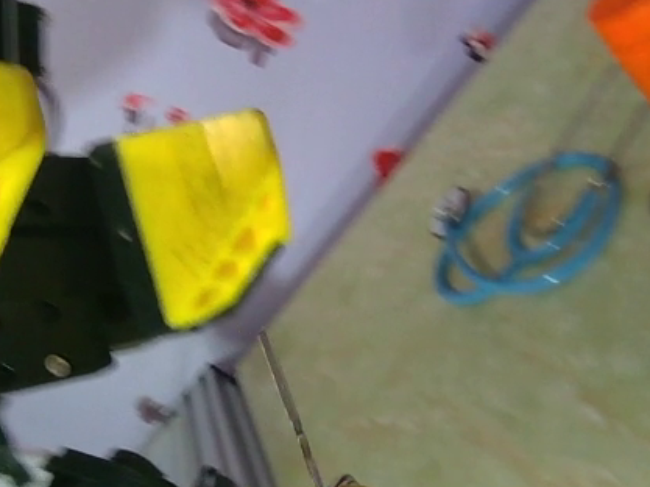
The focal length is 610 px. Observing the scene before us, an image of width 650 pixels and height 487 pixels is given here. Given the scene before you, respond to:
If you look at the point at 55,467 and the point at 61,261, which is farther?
the point at 55,467

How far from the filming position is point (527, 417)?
0.327m

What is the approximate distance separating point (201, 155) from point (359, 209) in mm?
600

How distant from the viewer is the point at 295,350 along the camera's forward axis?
1.923 ft

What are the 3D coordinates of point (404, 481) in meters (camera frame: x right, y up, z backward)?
(0.049, -0.147, -0.367)

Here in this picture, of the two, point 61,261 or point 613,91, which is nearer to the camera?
point 61,261

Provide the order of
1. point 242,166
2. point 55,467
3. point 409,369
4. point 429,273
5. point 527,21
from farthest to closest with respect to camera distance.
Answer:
point 527,21, point 429,273, point 409,369, point 55,467, point 242,166

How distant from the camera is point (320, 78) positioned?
2.290ft

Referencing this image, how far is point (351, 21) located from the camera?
693 millimetres

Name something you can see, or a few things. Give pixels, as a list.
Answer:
- key (290, 415)

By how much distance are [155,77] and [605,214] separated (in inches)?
18.63

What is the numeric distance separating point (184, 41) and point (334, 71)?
16.7 centimetres

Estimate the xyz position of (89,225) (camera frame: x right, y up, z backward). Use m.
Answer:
(-0.070, 0.005, -0.181)

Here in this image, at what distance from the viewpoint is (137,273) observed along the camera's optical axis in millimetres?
174

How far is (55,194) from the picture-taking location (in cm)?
17.7

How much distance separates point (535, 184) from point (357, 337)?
0.617ft

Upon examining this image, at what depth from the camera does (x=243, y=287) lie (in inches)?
6.59

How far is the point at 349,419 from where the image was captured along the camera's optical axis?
449mm
